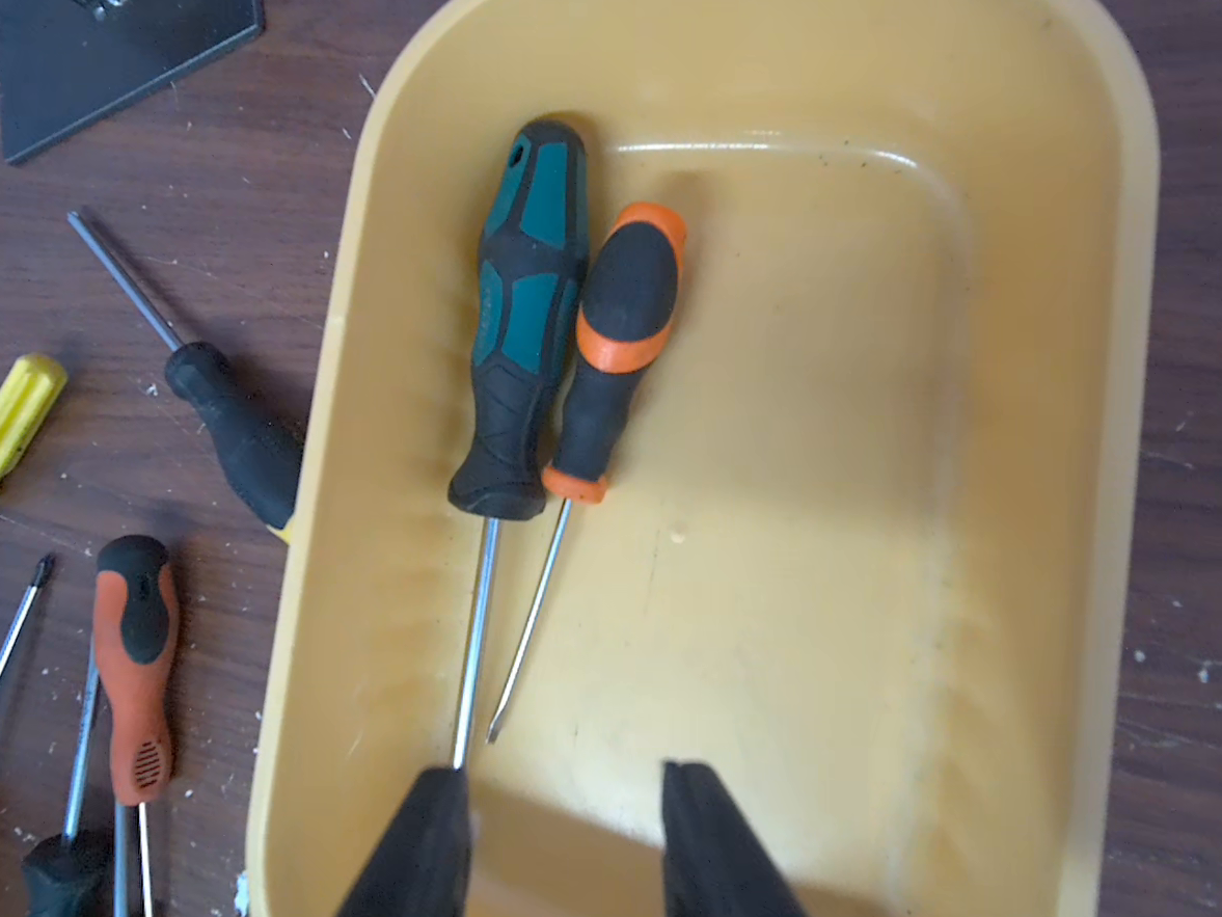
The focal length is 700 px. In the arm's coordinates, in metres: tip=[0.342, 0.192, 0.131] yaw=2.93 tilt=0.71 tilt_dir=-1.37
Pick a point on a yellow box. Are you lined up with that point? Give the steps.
Yellow box: at (1125, 324)
Where the gripper would land if it went straight down: (667, 675)
Gap right in the image ≈ 0.091 m
Gap up in the image ≈ 0.070 m
Image right, in the arm's axes = (cos(yaw), sin(yaw)) = (cos(2.93), sin(2.93)) = (-0.978, 0.210)
Image up, in the arm's axes = (-sin(yaw), cos(yaw)) = (-0.210, -0.978)
Move = gap right × image right + gap up × image up = 0.091 × (-0.978, 0.210) + 0.070 × (-0.210, -0.978) = (-0.104, -0.049) m
Target = tip + move = (0.342, 0.192) + (-0.104, -0.049) = (0.238, 0.143) m
Length of the move = √((-0.104)² + (-0.049)²) = 0.115 m
Lined up (within 0.02 m)? 0.115 ≥ 0.02, so no
